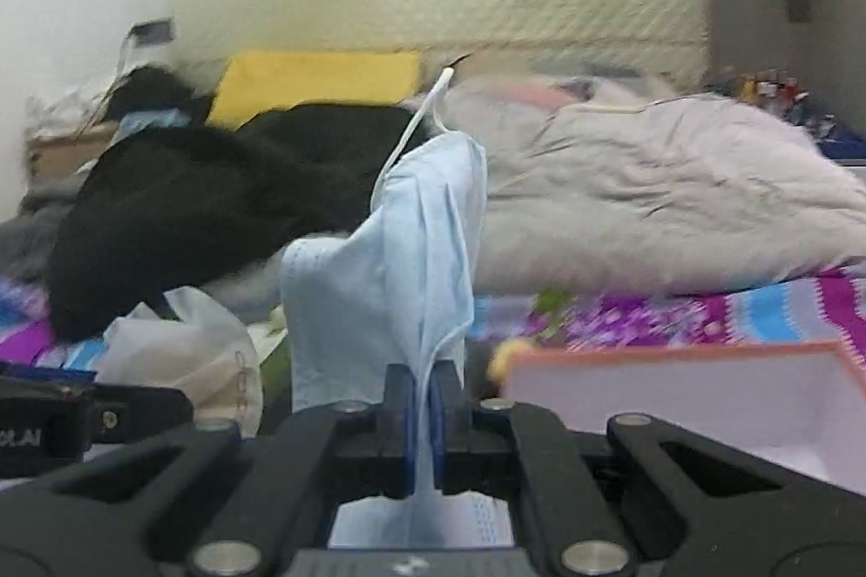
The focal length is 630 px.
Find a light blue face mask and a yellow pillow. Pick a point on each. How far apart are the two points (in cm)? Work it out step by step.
Light blue face mask: at (394, 263), depth ≈ 15.8 cm
Yellow pillow: at (318, 81), depth ≈ 186.5 cm
Difference in the image plane ≈ 54.0 cm
Depth difference = 186.5 - 15.8 = 170.7 cm
Straight-line distance = √(difference in the image plane² + depth difference²) = √(54.0² + 170.7²) = 179.0 cm
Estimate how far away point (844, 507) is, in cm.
6.0
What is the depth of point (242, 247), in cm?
78.2
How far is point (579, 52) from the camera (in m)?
1.914
